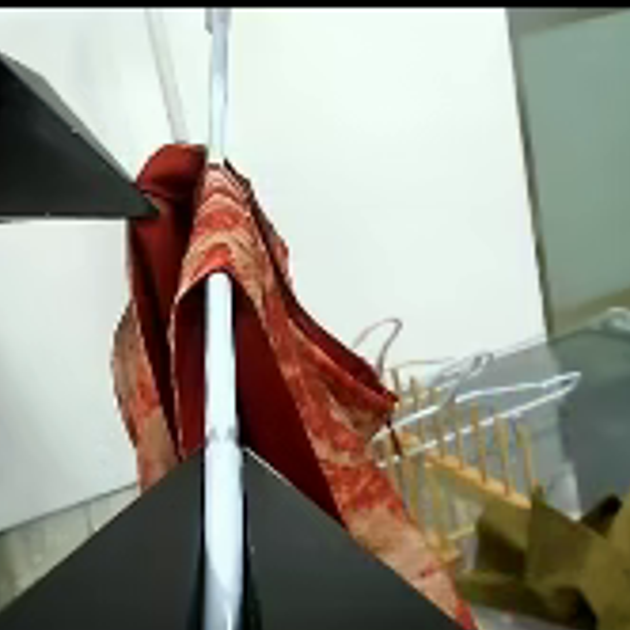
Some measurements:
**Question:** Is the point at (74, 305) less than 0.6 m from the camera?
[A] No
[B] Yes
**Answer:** [A] No

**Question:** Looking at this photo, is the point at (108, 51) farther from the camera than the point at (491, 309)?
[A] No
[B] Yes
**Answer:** [A] No

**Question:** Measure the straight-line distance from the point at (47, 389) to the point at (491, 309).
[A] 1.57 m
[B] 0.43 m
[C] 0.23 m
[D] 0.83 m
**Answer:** [D] 0.83 m

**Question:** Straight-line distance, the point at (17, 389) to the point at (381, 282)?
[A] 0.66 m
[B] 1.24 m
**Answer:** [A] 0.66 m

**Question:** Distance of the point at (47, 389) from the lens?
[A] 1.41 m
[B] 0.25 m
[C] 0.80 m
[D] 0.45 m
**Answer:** [A] 1.41 m

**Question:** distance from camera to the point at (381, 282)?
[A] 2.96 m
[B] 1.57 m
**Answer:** [B] 1.57 m

